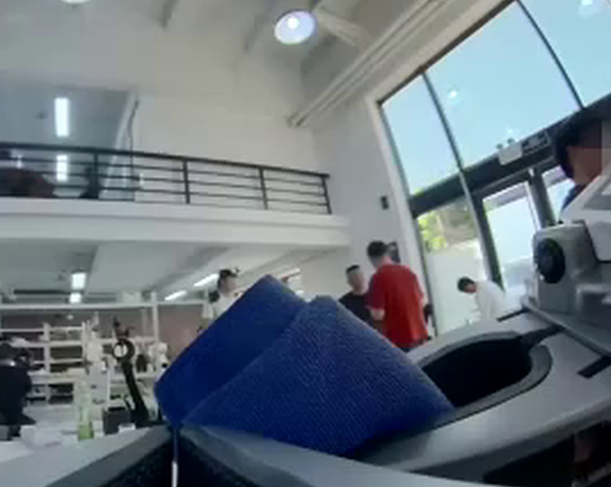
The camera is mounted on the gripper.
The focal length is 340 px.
Q1. Does the surface at column 8, row 252 or the surface at column 1, row 428 sit farther from the camera?
A1. The surface at column 8, row 252.

Q2. What's the difference between how far the surface at column 246, row 35 is and how far the surface at column 10, row 170 is from the camera? Roughly is fine. Don't use digits.
A2. Two hundred thirty centimetres.

Q3. Which object, the surface at column 28, row 30 or the surface at column 5, row 410, has more distance to the camera?
A3. The surface at column 28, row 30.

Q4. Please report the distance between the lens and the surface at column 46, row 101. Roughly is fine. Don't use digits.
A4. Four hundred eighty-eight centimetres.

Q5. Please determine how far apart the surface at column 10, row 170 and the surface at column 46, row 101 are. Roughly is fine. Don't use digits.
A5. Two hundred sixty-two centimetres.

Q6. Estimate the real-world distance between the surface at column 28, row 30 and the surface at column 8, row 252. Roughly is fine. Don't use digits.
A6. Three hundred forty-one centimetres.

